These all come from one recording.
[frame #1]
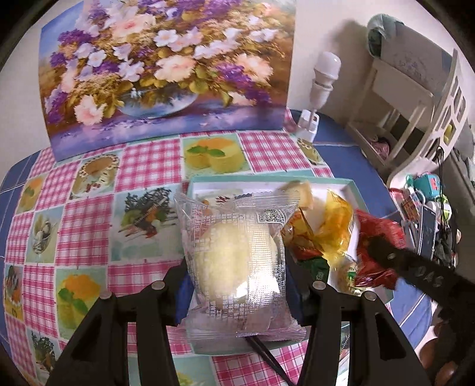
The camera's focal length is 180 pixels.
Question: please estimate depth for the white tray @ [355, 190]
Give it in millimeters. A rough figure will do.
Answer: 290 millimeters, roughly.

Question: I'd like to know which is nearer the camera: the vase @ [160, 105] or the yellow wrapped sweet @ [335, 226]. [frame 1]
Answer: The closer one is the yellow wrapped sweet.

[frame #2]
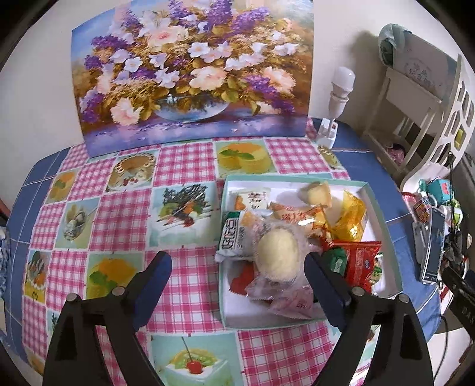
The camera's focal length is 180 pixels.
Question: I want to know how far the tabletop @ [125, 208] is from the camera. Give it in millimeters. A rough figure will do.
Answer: Depth: 293 millimeters.

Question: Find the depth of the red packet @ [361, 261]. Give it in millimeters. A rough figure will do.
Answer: 191 millimeters.

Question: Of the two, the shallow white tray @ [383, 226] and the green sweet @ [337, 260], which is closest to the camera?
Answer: The green sweet, it seems.

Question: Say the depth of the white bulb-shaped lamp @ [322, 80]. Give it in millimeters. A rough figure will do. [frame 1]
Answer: Roughly 216 millimeters.

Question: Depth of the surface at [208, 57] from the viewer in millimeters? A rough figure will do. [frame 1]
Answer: 263 millimeters, roughly.

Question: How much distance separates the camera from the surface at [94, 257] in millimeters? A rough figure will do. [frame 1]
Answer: About 200 millimeters from the camera.

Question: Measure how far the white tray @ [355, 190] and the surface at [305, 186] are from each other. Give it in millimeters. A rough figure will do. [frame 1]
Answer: Looks like 124 millimeters.

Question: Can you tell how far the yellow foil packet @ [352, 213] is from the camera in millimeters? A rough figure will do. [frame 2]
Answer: About 249 millimeters.

